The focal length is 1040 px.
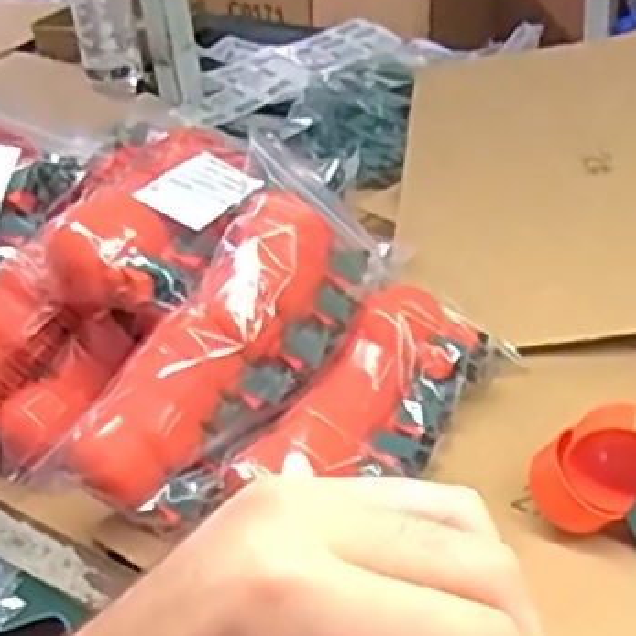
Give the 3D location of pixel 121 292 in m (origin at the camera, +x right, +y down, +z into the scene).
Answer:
(-0.124, -0.015, 0.671)

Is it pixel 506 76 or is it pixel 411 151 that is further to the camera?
pixel 506 76

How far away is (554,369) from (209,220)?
278 millimetres

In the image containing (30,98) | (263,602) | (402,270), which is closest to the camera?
(263,602)

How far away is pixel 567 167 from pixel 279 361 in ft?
1.328

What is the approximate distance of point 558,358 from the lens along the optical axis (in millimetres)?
786

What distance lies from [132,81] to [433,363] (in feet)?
2.746

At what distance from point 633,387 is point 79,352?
395 mm

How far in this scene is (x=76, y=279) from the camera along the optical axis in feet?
2.224

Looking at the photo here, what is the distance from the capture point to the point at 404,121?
1.112 m

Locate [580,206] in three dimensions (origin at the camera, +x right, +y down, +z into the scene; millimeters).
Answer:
(229, -96, 915)

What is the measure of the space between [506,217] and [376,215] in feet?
0.502

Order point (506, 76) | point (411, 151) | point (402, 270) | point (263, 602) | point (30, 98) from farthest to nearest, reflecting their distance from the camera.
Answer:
1. point (30, 98)
2. point (506, 76)
3. point (411, 151)
4. point (402, 270)
5. point (263, 602)

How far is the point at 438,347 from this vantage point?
0.736m

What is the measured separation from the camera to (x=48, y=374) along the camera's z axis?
0.728 meters

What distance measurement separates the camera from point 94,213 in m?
0.700

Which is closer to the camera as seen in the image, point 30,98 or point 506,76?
point 506,76

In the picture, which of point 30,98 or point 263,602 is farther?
point 30,98

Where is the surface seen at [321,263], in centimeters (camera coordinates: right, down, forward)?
(0.3, -3.5, 68.7)

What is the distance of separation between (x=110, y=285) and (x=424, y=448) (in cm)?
23.2

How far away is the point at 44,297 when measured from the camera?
2.332 feet

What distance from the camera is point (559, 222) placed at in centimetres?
89.6

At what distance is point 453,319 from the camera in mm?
777
